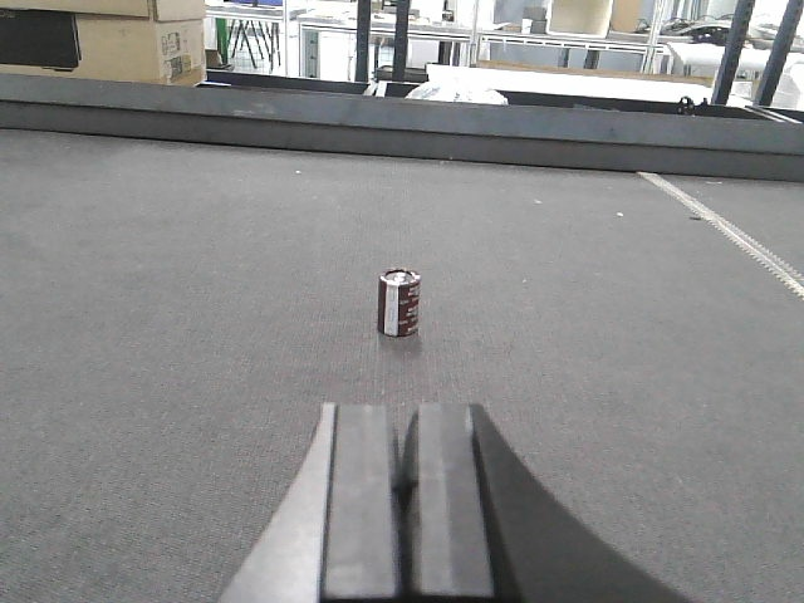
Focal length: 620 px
width across the upright cylindrical capacitor @ x=398, y=304 (inches) = 1
the upright cylindrical capacitor @ x=398, y=304 range from camera (inches) = 17
real length of the upright cylindrical capacitor @ x=398, y=304 (inches) = 2
